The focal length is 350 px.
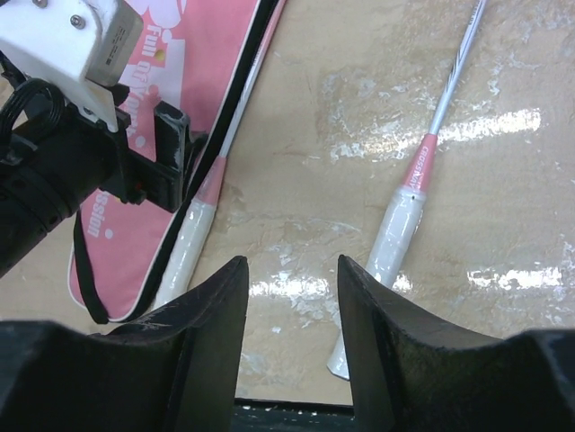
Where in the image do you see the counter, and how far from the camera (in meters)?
[341, 180], 0.305 meters

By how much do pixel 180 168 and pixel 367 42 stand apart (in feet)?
0.597

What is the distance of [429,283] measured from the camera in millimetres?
286

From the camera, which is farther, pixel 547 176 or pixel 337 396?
pixel 337 396

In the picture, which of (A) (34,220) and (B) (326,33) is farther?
(B) (326,33)

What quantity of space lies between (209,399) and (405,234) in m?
0.216

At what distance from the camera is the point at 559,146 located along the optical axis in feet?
0.813

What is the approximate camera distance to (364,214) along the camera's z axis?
0.985 ft

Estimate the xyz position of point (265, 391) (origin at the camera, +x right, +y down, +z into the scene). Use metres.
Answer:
(-0.029, 0.167, 0.348)

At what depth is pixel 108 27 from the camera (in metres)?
0.164

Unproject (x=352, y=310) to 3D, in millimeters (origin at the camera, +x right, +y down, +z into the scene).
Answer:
(18, 27, 107)

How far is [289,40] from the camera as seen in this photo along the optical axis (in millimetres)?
310

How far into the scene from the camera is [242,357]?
0.354 meters

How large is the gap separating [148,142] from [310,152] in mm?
166

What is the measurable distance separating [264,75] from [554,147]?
0.239 m

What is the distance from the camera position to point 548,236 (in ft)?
0.834

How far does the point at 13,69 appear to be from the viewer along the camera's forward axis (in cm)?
20.1

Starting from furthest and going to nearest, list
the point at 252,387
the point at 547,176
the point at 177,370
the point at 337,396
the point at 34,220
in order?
1. the point at 252,387
2. the point at 337,396
3. the point at 547,176
4. the point at 34,220
5. the point at 177,370
